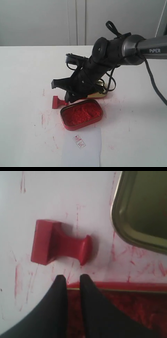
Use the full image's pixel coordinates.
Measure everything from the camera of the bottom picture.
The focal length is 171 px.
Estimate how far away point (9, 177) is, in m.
0.197
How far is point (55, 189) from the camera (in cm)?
17.4
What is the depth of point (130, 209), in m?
0.144
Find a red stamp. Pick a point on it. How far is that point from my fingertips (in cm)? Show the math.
Where the fingertips would meet: pixel (71, 295), depth: about 12.0 cm
Red stamp: pixel (60, 247), depth: about 16.4 cm
Forward = object depth - fingertip depth = 16.4 - 12.0 = 4.4 cm
Right of the fingertips: about -0.9 cm
Down from the fingertips: about -3.3 cm
Straight-line distance = sqrt(forward^2 + right^2 + down^2) = sqrt(4.4^2 + (-0.9)^2 + (-3.3)^2) = 5.6 cm
